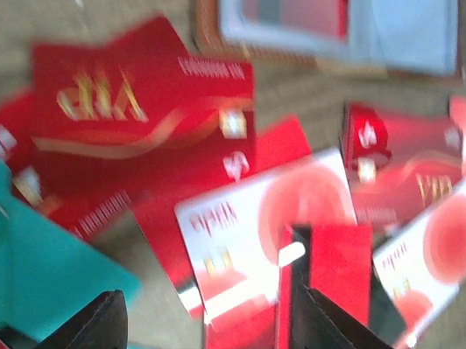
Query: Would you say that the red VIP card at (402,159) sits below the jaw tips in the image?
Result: No.
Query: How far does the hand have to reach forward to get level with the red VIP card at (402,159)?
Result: It's 10.0 cm.
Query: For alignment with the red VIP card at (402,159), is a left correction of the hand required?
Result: No
